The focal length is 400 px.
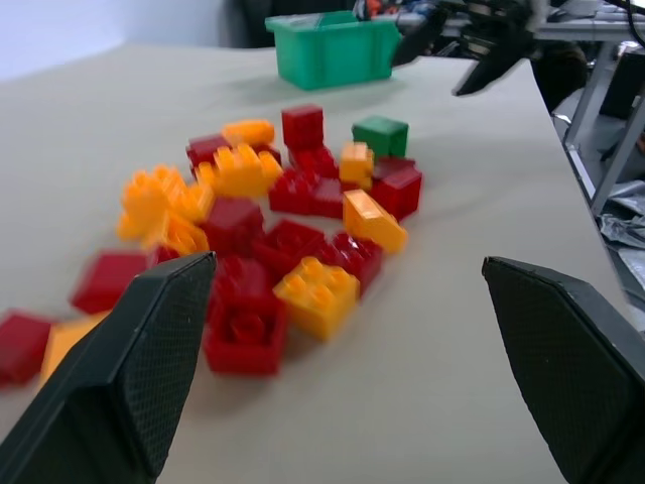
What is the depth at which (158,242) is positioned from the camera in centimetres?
20.5

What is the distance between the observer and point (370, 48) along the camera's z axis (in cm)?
53.1

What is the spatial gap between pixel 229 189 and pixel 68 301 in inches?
4.92

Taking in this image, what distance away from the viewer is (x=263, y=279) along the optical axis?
19.4 cm

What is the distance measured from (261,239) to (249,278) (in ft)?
0.12

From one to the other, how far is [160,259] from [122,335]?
0.14 m

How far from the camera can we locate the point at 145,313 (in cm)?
6.6

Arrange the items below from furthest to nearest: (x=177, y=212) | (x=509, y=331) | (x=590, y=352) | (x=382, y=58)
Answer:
(x=382, y=58) > (x=177, y=212) > (x=509, y=331) > (x=590, y=352)

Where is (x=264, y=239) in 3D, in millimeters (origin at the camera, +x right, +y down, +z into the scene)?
(-32, -2, 225)

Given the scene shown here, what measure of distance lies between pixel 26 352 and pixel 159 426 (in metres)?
0.14

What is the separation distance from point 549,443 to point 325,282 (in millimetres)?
123

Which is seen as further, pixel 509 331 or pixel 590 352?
pixel 509 331

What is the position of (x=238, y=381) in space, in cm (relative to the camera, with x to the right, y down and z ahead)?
(-3.4, 5.7, 16.2)

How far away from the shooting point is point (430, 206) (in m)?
0.28

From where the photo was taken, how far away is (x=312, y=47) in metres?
0.50

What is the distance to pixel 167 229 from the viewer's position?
0.22 meters

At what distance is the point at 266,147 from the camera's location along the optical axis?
1.091ft

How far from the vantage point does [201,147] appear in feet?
1.01

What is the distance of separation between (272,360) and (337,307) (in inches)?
1.51

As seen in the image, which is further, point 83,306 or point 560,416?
point 83,306

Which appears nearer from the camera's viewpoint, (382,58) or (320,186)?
(320,186)

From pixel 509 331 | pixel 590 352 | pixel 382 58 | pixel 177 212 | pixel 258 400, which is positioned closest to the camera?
pixel 590 352

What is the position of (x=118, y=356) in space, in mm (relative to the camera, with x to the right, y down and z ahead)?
(-30, 17, 59)
